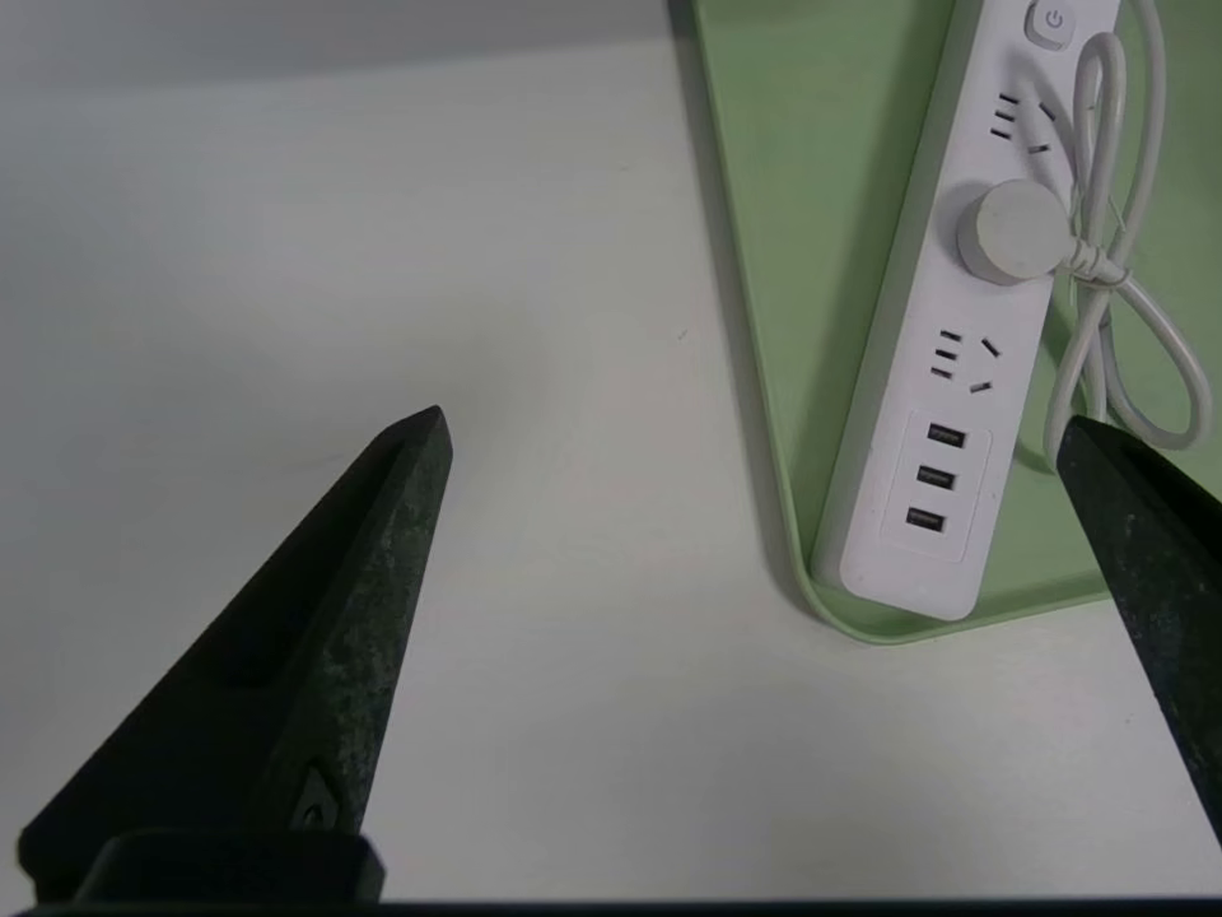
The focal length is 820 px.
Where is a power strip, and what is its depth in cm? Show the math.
Position in the image: (929, 434)
Edges: (886, 273), (1045, 314)
Size in pixels = sqrt((1045 - 886)^2 + (314 - 273)^2) = 164 px
Real size: about 5.4 cm
Distance = focal length * real size / size in pixels = 820 * 5.4 / 164 = 27.0 cm
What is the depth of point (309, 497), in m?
0.268
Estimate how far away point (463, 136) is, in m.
0.282
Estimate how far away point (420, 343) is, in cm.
27.5
